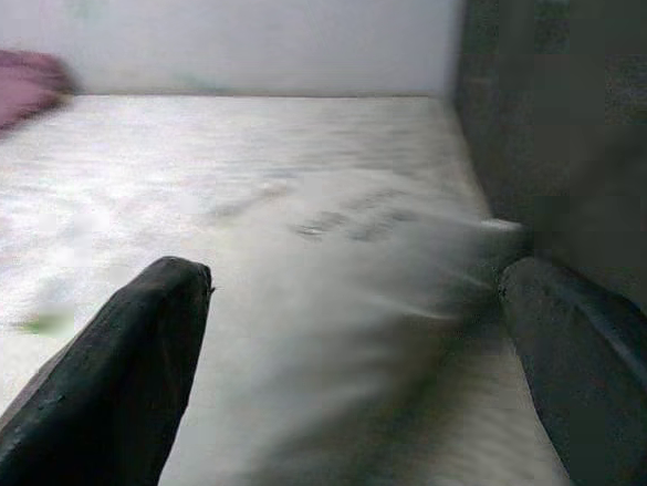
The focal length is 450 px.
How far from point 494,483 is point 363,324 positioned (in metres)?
0.184

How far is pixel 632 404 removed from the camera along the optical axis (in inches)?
2.49

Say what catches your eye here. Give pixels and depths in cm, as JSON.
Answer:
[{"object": "pillow", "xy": [333, 304], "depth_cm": 39.3}]

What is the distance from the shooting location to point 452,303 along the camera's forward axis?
47.5cm

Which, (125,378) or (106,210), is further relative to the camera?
(106,210)

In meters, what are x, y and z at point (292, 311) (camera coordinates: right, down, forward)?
(-0.026, 0.058, 0.378)

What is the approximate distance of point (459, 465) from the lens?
414 mm

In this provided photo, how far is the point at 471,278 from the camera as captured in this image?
19.94 inches

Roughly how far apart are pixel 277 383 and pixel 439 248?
24.4 cm

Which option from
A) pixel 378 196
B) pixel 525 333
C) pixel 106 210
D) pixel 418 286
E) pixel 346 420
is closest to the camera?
pixel 525 333

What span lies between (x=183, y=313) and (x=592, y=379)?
0.235 ft

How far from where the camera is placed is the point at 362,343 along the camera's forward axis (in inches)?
15.12

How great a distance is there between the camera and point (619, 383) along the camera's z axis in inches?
2.58

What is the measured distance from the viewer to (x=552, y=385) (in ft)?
0.276

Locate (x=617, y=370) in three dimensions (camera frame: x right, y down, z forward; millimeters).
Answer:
(43, 19, 66)

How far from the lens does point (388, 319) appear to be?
16.06 inches

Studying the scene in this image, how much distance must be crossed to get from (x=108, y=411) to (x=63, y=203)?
931 mm

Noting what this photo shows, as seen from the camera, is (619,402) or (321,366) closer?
(619,402)
